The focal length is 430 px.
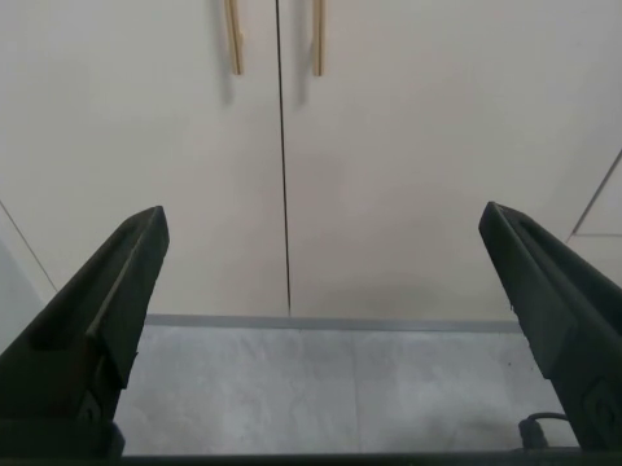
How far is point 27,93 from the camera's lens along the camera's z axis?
0.458 meters

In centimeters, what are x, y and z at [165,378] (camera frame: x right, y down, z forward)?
(-26.5, 26.3, 75.7)

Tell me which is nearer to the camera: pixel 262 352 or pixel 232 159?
pixel 232 159

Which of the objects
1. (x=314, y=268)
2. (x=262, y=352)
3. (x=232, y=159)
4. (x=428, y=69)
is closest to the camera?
(x=428, y=69)

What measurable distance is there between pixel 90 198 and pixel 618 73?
0.623 metres

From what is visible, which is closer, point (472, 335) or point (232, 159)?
point (232, 159)

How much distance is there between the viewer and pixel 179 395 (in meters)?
0.739

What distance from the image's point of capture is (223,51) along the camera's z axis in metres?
0.422

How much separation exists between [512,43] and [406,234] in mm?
260

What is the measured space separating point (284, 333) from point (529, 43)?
24.09 inches

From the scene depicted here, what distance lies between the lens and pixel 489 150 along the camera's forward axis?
1.623 ft

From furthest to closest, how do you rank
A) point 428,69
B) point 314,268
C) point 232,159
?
point 314,268
point 232,159
point 428,69

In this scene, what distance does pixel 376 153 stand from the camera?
499mm

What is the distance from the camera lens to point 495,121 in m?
0.469

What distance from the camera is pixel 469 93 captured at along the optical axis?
1.470 feet

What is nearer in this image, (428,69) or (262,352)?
(428,69)

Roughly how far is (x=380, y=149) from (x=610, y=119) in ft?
0.804

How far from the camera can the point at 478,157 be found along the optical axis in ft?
1.642

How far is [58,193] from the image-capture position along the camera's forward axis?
55.2 cm

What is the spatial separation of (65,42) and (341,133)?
11.76 inches

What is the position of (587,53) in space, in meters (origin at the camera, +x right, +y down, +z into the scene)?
(0.266, -0.173, 0.420)

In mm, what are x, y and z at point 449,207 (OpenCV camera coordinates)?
(176, -33, 553)

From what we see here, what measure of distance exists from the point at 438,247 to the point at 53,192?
1.727 ft
